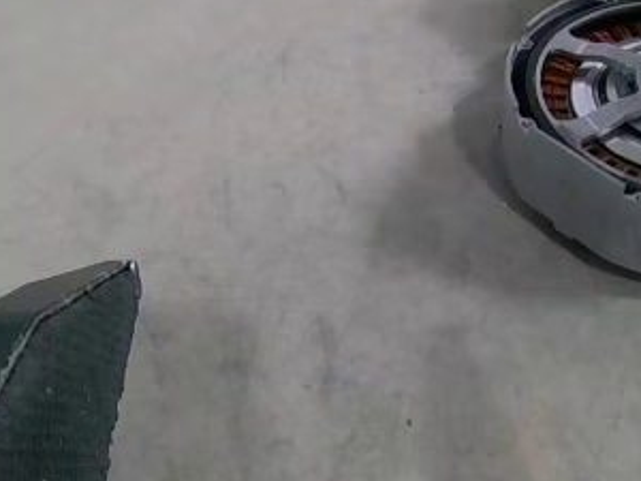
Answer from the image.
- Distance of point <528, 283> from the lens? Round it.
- about 19 centimetres
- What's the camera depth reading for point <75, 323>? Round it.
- about 8 centimetres
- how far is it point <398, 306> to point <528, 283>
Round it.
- about 3 centimetres
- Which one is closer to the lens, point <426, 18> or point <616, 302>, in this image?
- point <616, 302>
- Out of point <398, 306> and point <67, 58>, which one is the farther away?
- point <67, 58>
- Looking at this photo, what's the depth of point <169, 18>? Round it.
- about 28 centimetres
